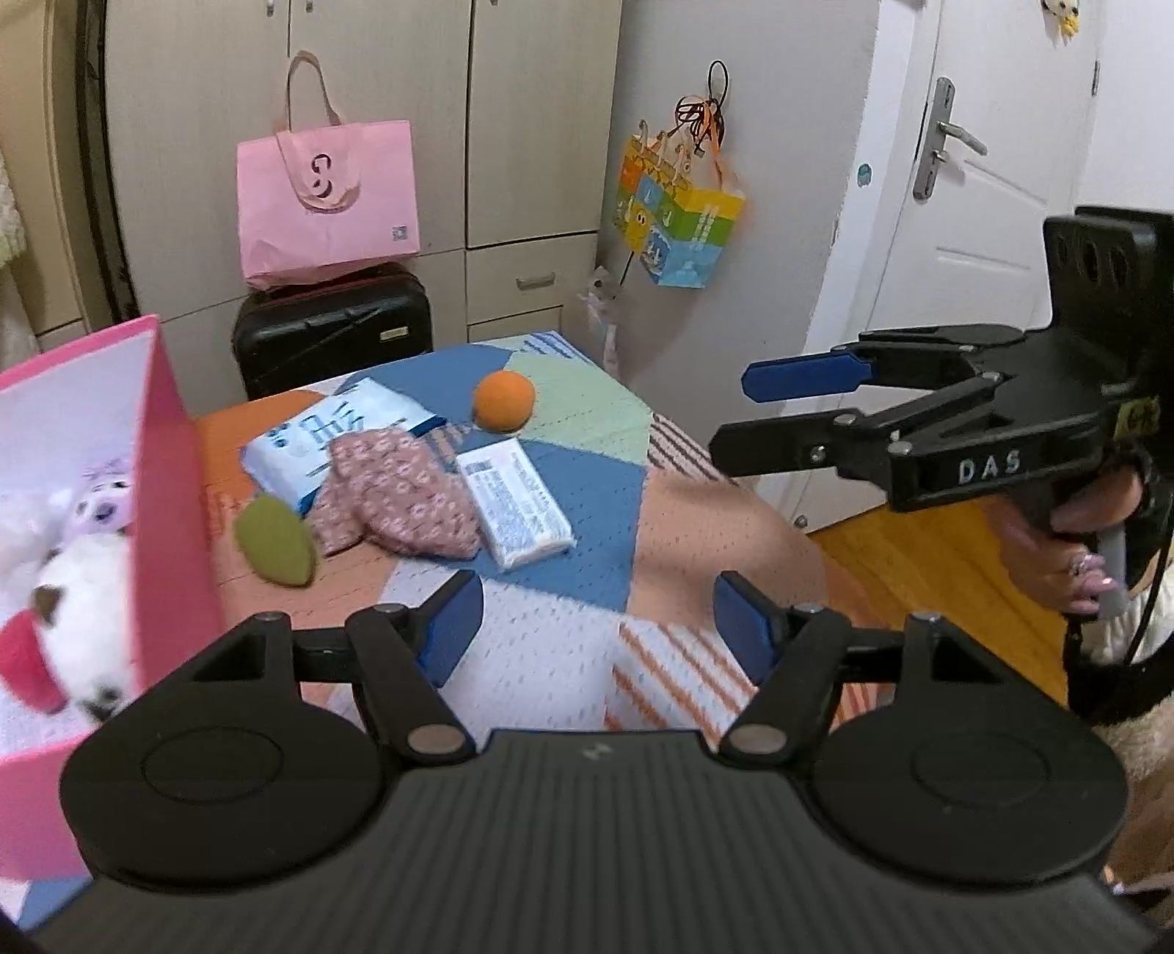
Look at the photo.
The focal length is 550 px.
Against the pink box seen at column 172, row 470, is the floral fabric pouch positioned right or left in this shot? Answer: right
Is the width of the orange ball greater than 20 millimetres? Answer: Yes
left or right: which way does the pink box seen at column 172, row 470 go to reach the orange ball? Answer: right
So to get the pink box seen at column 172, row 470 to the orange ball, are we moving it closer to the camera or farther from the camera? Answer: farther
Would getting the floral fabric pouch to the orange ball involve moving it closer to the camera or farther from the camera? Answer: farther
